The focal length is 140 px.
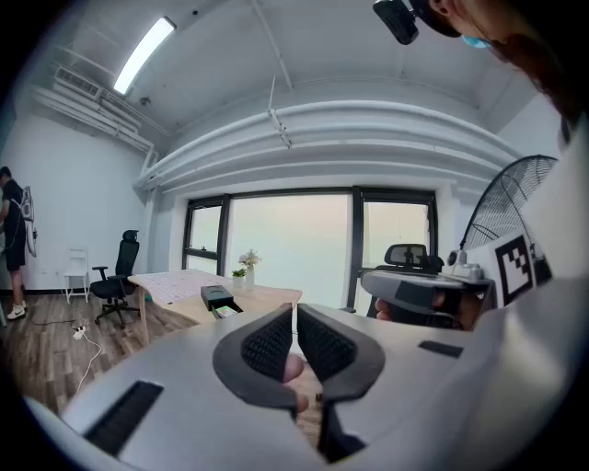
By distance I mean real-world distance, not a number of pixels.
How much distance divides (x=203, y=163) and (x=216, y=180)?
0.298 meters

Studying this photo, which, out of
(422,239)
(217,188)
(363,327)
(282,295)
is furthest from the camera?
(217,188)

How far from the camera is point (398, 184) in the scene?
1179mm

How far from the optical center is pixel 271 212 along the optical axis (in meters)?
1.689

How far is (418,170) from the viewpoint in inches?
38.68

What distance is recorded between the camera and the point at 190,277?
3.839 feet

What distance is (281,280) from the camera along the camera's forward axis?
1.590 metres

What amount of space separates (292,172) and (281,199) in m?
0.433

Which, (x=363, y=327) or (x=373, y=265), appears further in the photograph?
(x=373, y=265)

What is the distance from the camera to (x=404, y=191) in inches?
48.41

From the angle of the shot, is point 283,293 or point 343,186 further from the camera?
point 343,186

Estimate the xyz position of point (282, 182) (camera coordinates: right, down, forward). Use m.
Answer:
(-0.120, -0.563, 1.425)

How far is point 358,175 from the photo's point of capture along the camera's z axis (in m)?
1.133

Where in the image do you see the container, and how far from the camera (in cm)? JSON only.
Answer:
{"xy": [218, 297], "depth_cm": 70.0}

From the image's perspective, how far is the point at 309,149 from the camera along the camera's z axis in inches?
46.62

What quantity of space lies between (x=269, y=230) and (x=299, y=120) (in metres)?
1.200

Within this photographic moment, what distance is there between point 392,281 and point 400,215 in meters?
1.566

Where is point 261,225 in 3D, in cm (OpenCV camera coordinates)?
(-40.7, -11.8, 171.5)
